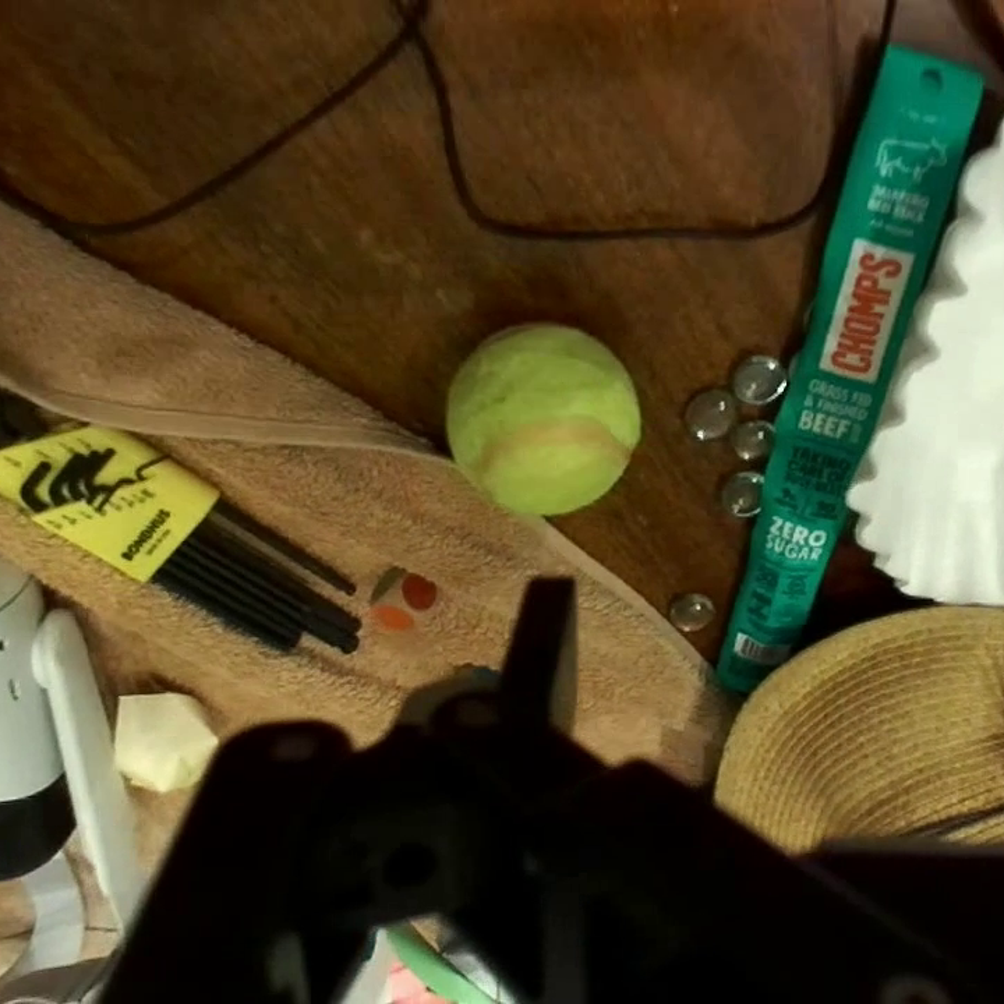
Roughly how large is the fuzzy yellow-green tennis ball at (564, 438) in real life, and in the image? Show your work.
True span ~ 6.1 cm
Edges: (476, 350), (612, 486)
Span in pixels = sqrt((612 - 476)**2 + (486 - 350)**2) = 192 px
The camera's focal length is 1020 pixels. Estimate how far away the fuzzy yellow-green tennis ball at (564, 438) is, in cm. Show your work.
Distance = focal length * true span / span in pixels = 1020 * 6.1 / 192 = 32.4 cm
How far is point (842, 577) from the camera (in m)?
0.423
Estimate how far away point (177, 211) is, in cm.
33.0
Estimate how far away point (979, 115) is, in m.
0.321
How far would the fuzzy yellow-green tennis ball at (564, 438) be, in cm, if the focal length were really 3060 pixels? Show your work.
Distance = focal length * true span / span in pixels = 3060 * 6.1 / 192 = 97.2 cm
